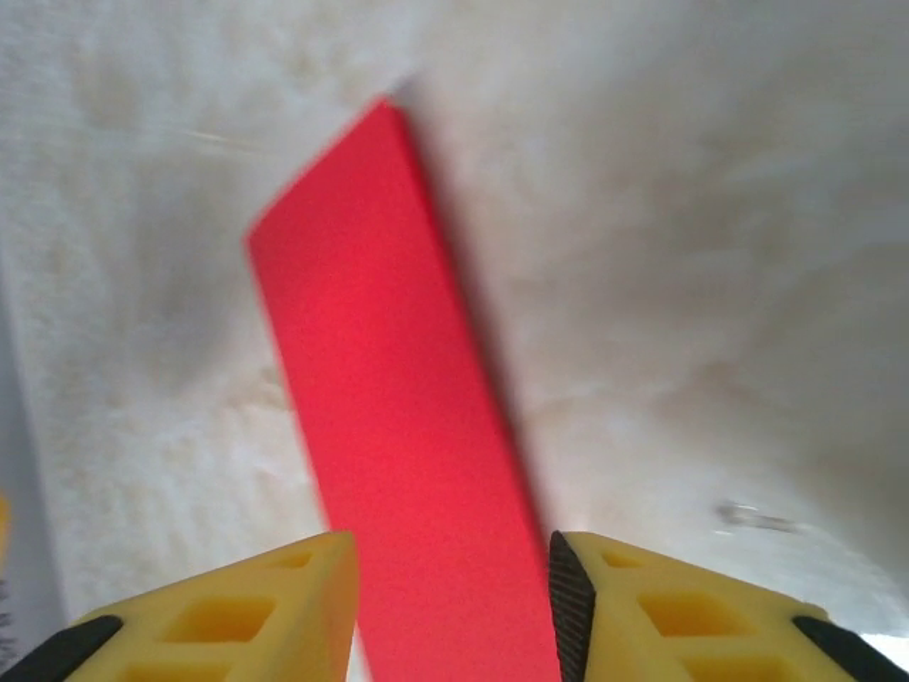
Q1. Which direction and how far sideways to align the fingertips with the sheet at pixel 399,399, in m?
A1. 0.016 metres to the left.

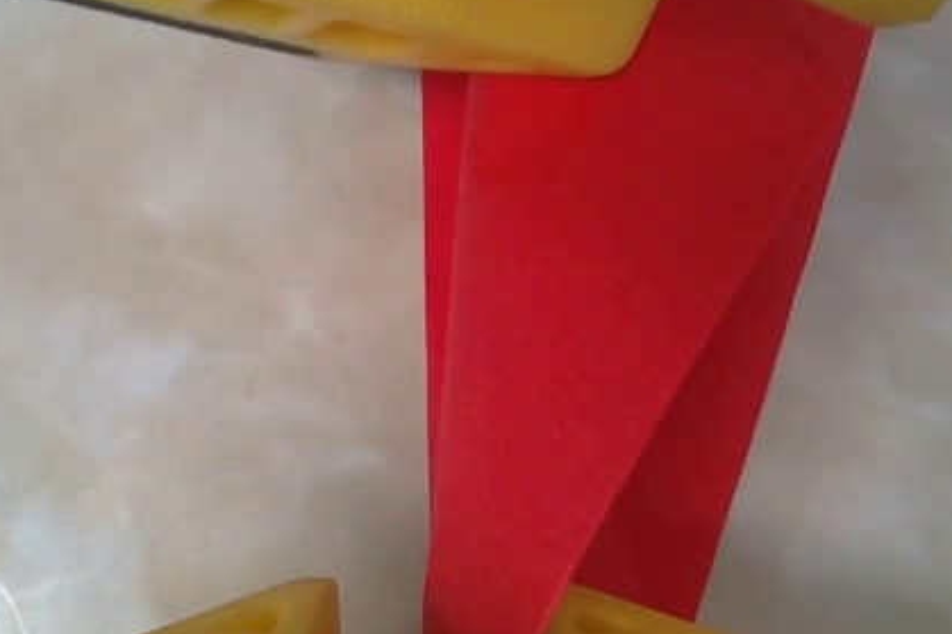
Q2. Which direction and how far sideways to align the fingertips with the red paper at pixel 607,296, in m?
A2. 0.017 metres to the right.

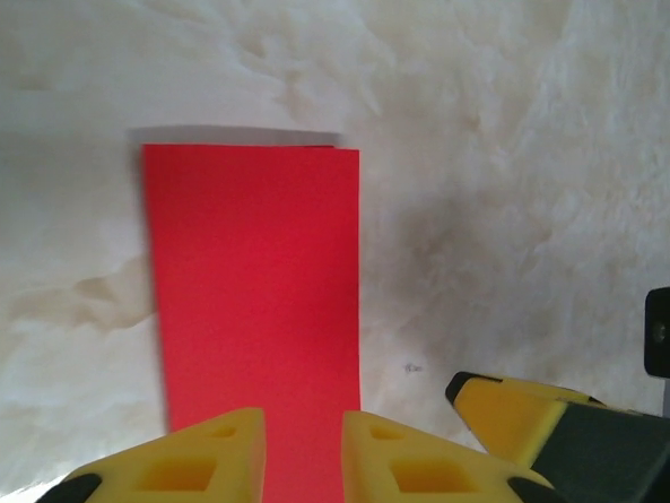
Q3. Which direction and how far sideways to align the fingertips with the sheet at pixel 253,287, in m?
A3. 0.022 metres to the left.

